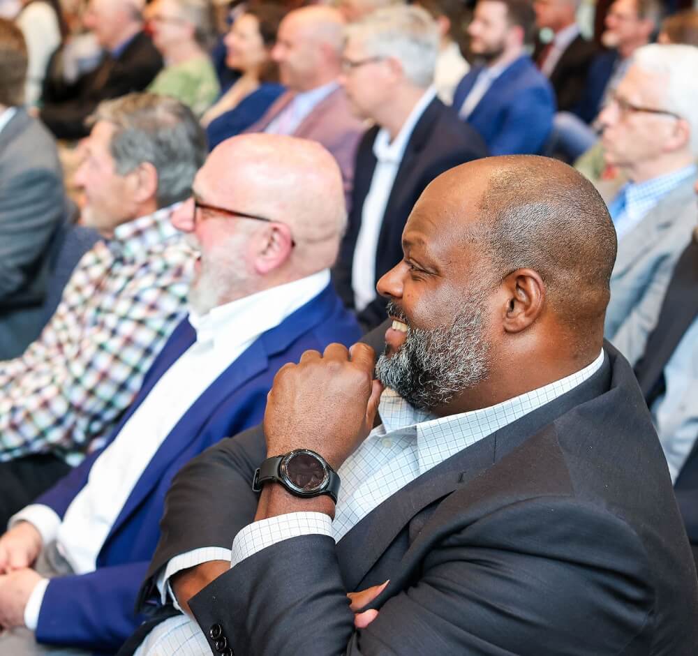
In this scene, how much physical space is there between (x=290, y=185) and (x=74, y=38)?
5.11 metres

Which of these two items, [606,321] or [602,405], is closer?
[602,405]

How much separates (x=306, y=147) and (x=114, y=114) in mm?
775

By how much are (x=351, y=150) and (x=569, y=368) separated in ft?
8.93

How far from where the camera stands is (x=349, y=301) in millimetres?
3207

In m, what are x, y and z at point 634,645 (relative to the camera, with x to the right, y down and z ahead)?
(0.32, 0.35, 1.03)

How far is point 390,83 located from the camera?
342cm

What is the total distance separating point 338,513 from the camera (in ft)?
4.13

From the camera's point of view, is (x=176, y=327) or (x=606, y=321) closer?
(x=176, y=327)

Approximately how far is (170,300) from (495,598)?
1.24 metres

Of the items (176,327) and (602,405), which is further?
(176,327)

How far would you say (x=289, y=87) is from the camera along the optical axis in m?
4.50

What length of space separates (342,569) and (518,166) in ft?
1.84

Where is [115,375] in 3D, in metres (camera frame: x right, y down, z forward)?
(-0.51, 0.10, 2.01)

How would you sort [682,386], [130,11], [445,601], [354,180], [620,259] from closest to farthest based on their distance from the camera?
[445,601] → [682,386] → [620,259] → [354,180] → [130,11]

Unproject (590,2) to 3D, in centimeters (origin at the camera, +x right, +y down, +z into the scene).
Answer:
(181, -244, 695)

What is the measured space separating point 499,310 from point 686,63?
5.41 ft

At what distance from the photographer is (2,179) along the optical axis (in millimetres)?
2789

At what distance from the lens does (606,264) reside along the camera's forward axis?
1166 millimetres

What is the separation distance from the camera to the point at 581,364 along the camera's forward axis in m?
1.18

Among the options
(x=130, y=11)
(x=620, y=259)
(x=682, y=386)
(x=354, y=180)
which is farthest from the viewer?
(x=130, y=11)

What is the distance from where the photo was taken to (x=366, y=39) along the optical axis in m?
3.55

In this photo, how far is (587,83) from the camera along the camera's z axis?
5.46 m
